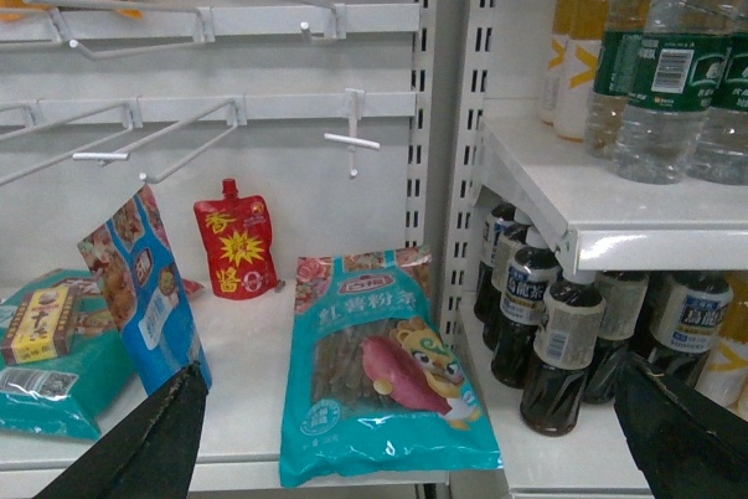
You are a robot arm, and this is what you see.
### 7 inches forward along the gripper axis — would that still leave it short of the teal snack bag? Reply YES or NO.
YES.

